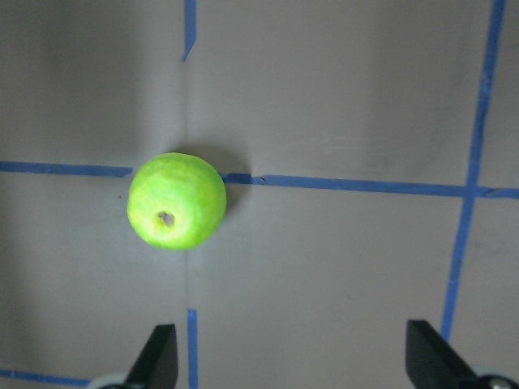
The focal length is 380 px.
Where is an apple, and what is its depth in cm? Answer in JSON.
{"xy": [177, 198], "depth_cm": 28.5}
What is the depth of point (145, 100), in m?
0.33
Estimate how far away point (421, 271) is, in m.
0.34
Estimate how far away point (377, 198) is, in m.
0.33
